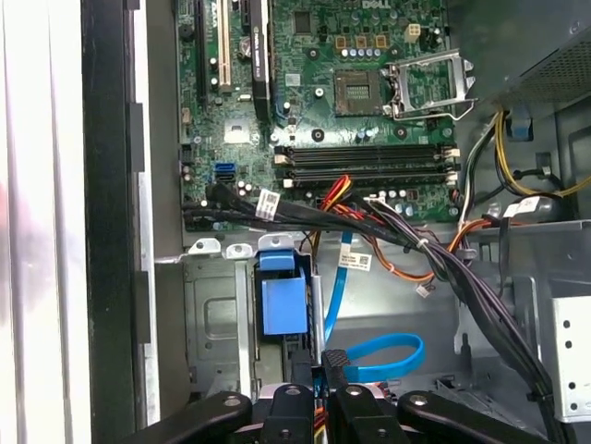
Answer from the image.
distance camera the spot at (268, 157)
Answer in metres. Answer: 0.320 metres
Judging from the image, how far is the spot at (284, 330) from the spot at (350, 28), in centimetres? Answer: 28.3 centimetres
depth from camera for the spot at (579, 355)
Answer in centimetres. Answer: 17.8 centimetres
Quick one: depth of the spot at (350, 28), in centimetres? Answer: 33.1 centimetres
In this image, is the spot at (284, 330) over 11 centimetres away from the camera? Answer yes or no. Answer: yes
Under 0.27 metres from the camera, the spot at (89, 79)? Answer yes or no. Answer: yes
